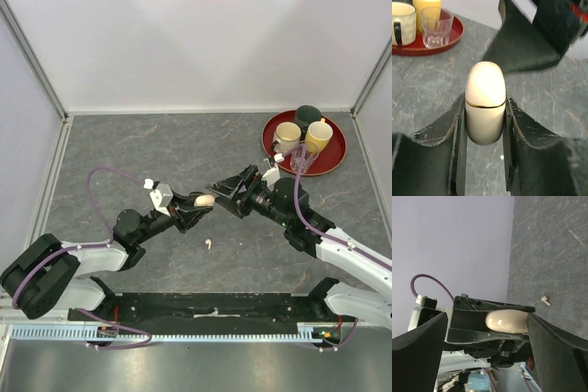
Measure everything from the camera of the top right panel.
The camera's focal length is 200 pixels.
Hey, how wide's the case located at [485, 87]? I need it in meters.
0.021 meters
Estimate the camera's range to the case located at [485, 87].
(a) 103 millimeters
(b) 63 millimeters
a
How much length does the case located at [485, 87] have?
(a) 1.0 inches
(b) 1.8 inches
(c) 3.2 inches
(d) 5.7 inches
b
